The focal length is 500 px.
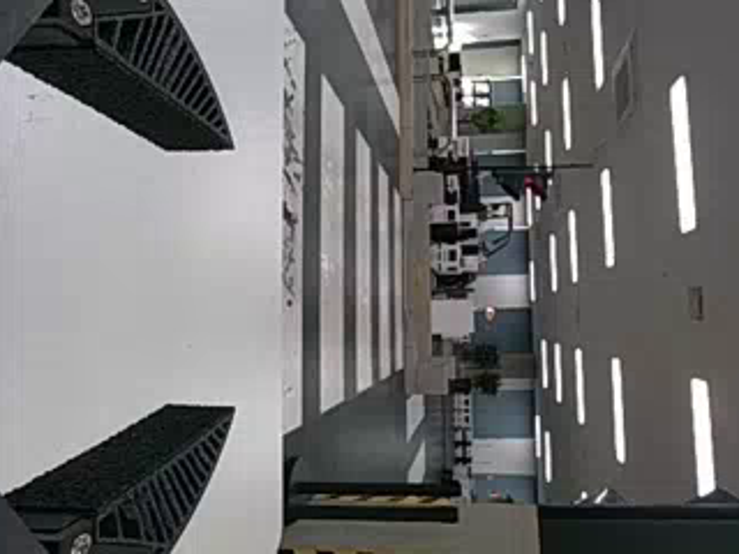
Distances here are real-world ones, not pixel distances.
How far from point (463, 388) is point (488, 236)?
11.828ft

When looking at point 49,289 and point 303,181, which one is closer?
point 49,289

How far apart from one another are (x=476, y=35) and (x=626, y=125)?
595.2cm

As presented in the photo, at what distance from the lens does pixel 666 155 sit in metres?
4.244

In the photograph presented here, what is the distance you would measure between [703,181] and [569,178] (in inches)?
202.62

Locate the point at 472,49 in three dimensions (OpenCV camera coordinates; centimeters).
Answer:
(218.8, -482.8, 1042.4)

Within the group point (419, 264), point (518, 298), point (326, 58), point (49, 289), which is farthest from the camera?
point (518, 298)

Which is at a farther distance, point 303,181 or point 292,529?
point 303,181

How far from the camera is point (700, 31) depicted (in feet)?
11.603

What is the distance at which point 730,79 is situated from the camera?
311.5 centimetres

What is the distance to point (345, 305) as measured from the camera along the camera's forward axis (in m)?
3.794

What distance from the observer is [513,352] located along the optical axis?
11.215 metres

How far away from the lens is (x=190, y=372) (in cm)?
47.5

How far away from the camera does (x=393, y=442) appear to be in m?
5.566

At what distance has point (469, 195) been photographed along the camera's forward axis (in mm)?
9983

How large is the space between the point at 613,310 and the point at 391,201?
3130mm

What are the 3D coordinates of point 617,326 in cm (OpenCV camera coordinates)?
(305.0, 61.1, 591.0)

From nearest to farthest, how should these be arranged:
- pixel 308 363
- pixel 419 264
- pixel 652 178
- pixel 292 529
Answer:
pixel 292 529 → pixel 308 363 → pixel 652 178 → pixel 419 264

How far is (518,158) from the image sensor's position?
10703 millimetres

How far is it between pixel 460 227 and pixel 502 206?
1515 millimetres

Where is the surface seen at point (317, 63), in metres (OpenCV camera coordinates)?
(-0.331, -1.392, 3.287)

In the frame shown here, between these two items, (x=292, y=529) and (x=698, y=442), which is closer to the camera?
(x=292, y=529)

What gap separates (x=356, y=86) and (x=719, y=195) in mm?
2948
